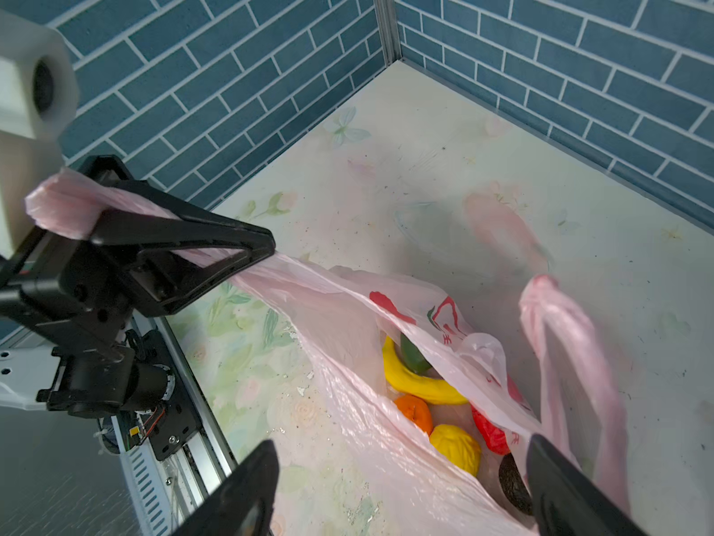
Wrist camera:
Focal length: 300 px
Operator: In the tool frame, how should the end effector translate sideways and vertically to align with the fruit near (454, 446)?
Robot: It's 7.0 cm to the right and 22.8 cm down.
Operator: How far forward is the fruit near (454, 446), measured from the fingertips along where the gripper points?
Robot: That'd be 16.3 cm.
